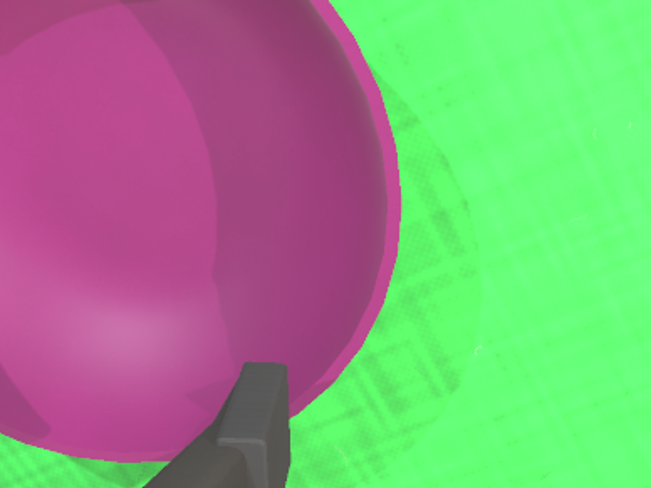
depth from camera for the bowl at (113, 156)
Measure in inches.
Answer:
9.8 in
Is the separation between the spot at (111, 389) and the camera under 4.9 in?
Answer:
No
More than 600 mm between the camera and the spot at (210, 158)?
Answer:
No
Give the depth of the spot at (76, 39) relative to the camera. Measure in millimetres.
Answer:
238 mm
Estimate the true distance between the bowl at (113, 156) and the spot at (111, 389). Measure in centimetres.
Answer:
5.9 cm
